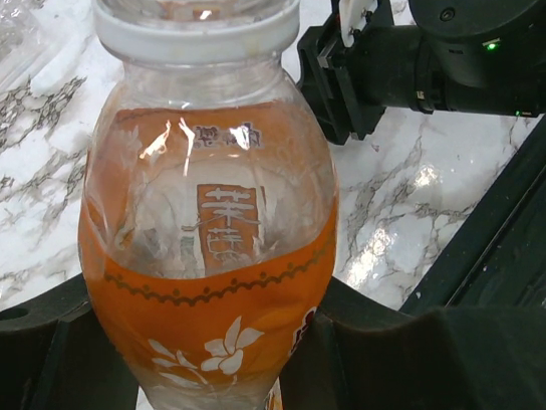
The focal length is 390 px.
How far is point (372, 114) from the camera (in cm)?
30.6
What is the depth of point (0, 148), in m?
0.381
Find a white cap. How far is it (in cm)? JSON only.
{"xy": [139, 42], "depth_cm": 6.4}
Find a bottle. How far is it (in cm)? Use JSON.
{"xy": [210, 213], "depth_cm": 6.5}
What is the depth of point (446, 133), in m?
0.393
